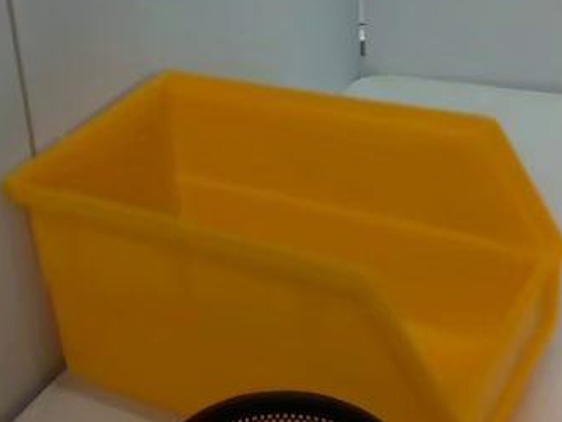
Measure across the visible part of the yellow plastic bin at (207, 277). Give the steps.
Physical size ≈ 25.8 cm
Edge pixels: (11, 175), (553, 326)
Apparent size = √((553 − 11)² + (326 − 175)²) = 563 px
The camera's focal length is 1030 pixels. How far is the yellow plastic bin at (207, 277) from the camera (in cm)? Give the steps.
Distance = focal length × physical size / apparent size = 1030 × 25.8 / 563 = 47.2 cm
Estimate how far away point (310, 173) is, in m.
0.536
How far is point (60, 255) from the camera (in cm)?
48.3
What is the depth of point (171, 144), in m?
0.577
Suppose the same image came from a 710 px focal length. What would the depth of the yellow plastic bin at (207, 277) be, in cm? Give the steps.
Distance = focal length × physical size / apparent size = 710 × 25.8 / 563 = 32.5 cm
